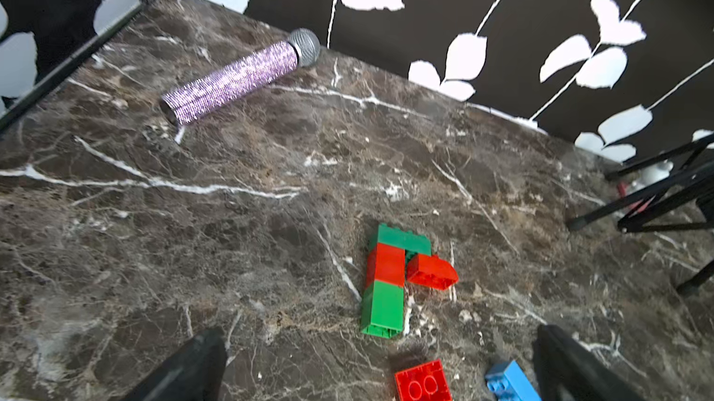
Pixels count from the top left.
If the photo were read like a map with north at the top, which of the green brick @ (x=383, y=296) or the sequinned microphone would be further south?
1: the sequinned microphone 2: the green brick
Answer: 2: the green brick
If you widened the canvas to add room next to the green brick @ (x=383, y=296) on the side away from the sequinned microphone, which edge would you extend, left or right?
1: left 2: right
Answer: 2: right
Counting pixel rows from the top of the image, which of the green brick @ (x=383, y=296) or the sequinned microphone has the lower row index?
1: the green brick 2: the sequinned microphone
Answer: 2: the sequinned microphone
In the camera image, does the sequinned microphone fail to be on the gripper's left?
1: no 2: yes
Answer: 1: no
